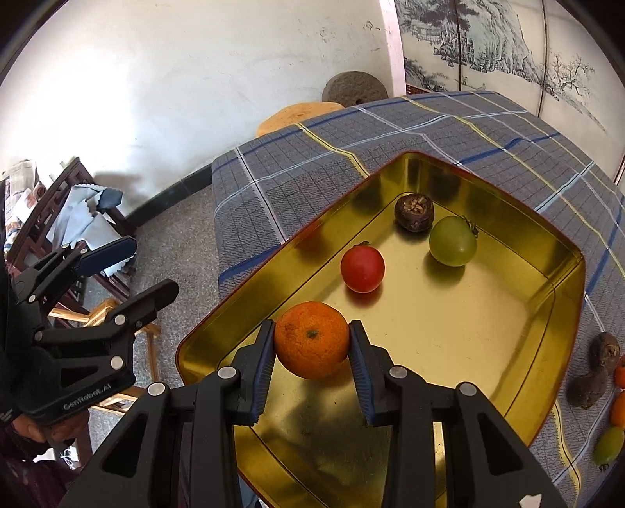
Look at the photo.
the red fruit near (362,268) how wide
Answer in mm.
29 millimetres
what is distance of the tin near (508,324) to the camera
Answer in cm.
12.6 centimetres
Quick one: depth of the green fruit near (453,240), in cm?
14.2 centimetres
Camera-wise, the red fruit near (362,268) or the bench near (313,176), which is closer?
the red fruit
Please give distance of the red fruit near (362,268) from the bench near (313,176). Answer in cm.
13.7 centimetres
